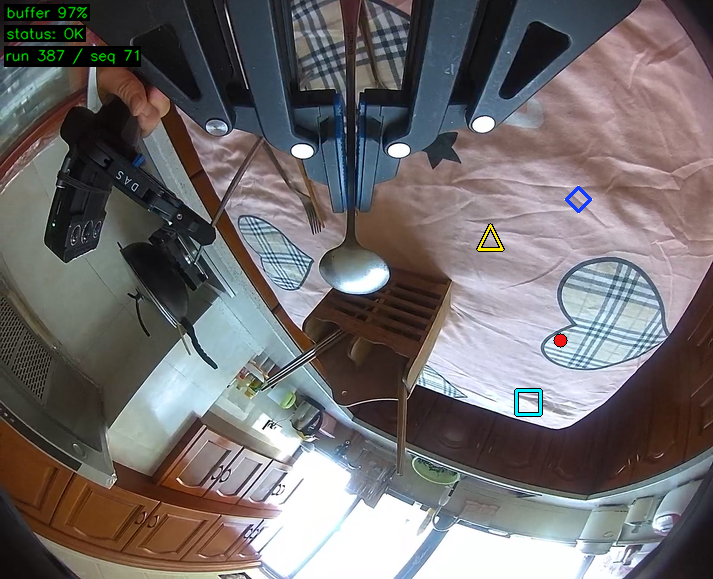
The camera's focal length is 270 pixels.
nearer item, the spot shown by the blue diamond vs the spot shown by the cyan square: The spot shown by the blue diamond
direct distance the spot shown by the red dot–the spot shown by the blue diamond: 22.5 cm
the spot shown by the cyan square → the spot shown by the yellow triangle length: 41.5 cm
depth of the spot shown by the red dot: 31.1 cm
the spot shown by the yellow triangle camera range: 27.4 cm
